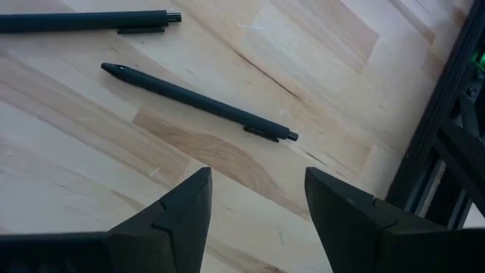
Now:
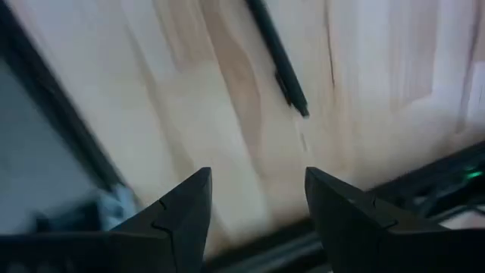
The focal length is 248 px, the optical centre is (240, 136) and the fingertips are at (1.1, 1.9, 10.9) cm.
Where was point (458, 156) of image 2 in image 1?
[454, 57]
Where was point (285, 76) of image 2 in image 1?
[254, 123]
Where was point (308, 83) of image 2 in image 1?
[276, 114]
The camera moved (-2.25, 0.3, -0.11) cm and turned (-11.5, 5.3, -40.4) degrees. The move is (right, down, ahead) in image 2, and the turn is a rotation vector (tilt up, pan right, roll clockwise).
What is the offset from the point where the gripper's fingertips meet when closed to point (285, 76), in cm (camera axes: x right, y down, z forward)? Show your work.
Same point in image 1: (254, 123)
Lens distortion: small
With the camera's turn undone = (254, 123) rotated by (11.5, -5.3, 40.4) degrees = (255, 81)
Shift in x = 255 - 285 = -30 px
Pixels from centre = 255 - 240 = 15 px
Depth = (focal length · move right - pixels from centre · move ahead) / shift = (248 · (-2.25) - 15 · (-0.11)) / (-30) = (-558 - (-1.65)) / (-30) = -556.35 / (-30) = 18.5 cm
Right of the camera = (x - centre x) · depth / focal length = (285 - 240) · 18.5 / 248 = 3.4 cm
Down from the camera = (y - centre y) · depth / focal length = (76 - 136) · 18.5 / 248 = -4.5 cm
Offset = (right, down, depth) - fingertips = (3.4, -4.5, 18.5) - (1.1, 1.9, 10.9) = (2.3, -6.4, 7.6) cm
Would closing now pinch that exact spot? no
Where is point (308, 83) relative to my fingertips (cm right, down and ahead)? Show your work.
Same point in image 1: (276, 114)
Lens distortion: small
With the camera's turn undone = (276, 114) rotated by (11.5, -5.3, 40.4) degrees = (278, 89)
Shift in x = 278 - 308 = -30 px
Pixels from centre = 278 - 240 = 38 px
Depth = (focal length · move right - pixels from centre · move ahead) / shift = (248 · (-2.25) - 38 · (-0.11)) / (-30) = (-558 - (-4.18)) / (-30) = -553.82 / (-30) = 18.5 cm
Right of the camera = (x - centre x) · depth / focal length = (308 - 240) · 18.5 / 248 = 5.1 cm
Down from the camera = (y - centre y) · depth / focal length = (83 - 136) · 18.5 / 248 = -4.0 cm
Offset = (right, down, depth) - fingertips = (5.1, -4.0, 18.5) - (1.1, 1.9, 10.9) = (4.0, -5.9, 7.6) cm
Would closing now pinch that exact spot? no
